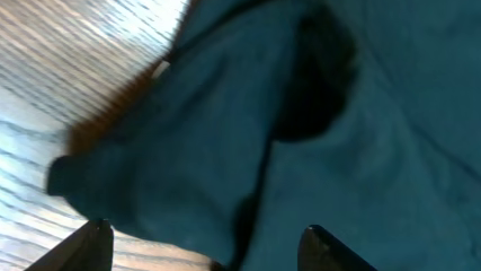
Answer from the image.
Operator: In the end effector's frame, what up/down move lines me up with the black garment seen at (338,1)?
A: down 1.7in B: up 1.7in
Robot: B
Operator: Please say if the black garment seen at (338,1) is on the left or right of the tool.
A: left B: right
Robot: B
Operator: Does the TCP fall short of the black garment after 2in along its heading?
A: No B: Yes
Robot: B
